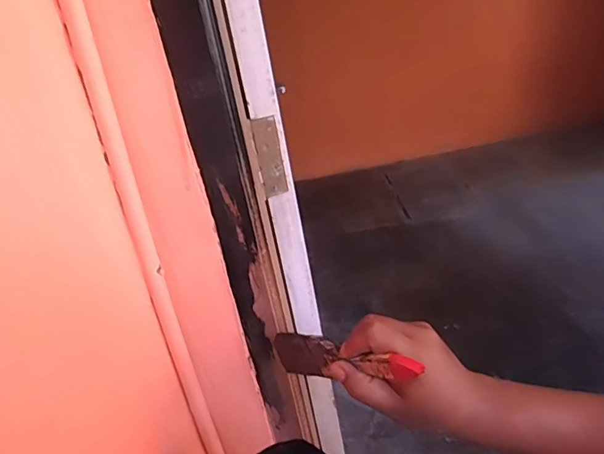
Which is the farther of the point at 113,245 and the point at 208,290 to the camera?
the point at 208,290

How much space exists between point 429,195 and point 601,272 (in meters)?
1.138

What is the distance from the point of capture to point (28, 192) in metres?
0.376

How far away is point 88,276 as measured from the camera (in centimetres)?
40.7

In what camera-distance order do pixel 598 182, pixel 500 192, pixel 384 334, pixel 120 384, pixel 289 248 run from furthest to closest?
pixel 500 192
pixel 598 182
pixel 289 248
pixel 120 384
pixel 384 334

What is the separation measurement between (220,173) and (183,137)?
0.153ft

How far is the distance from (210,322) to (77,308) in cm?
14.4

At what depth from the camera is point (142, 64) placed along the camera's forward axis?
39.2 centimetres

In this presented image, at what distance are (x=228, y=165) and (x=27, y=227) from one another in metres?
0.177

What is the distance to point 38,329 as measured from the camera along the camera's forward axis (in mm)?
371

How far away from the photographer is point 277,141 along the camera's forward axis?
21.67 inches

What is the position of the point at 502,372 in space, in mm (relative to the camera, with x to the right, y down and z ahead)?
(589, 426, 1353)

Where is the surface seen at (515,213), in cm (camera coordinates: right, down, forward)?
(97.2, -6.3, 209.5)

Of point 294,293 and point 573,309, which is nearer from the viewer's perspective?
point 294,293

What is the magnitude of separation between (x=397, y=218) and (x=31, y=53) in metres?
2.131

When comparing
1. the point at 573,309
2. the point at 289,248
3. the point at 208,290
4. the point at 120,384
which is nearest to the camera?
the point at 120,384

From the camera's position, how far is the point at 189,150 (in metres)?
0.428

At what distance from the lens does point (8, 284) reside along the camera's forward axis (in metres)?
0.363

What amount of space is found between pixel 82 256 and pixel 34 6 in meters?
0.201

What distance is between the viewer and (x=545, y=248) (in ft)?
6.200

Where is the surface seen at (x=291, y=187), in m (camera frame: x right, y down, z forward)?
(-0.014, -0.049, 0.577)

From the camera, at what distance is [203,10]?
1.273 feet
